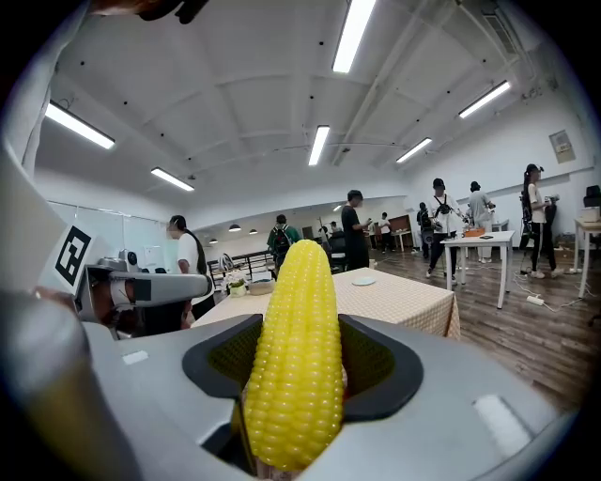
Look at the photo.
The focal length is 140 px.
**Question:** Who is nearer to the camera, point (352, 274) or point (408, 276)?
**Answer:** Point (352, 274)

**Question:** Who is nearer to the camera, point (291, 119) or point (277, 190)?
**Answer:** Point (291, 119)

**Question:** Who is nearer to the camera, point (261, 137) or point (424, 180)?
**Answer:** Point (261, 137)

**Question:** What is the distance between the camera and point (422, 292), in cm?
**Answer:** ~50 cm

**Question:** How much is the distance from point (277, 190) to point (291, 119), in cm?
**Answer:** ~201 cm

